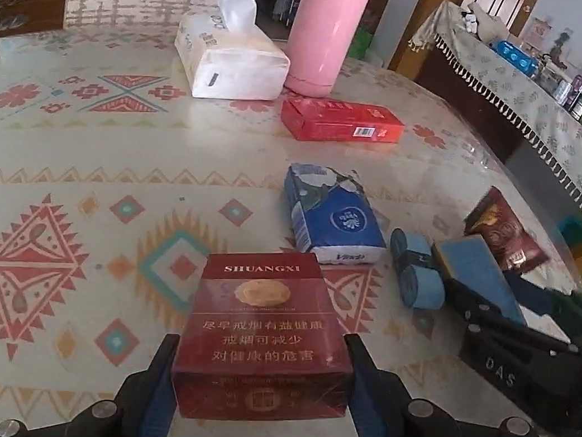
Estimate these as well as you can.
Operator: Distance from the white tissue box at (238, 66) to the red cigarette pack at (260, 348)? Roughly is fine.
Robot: 282 mm.
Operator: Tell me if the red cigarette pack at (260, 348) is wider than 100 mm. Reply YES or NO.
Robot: NO.
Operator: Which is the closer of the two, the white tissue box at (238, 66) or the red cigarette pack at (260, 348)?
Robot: The red cigarette pack.
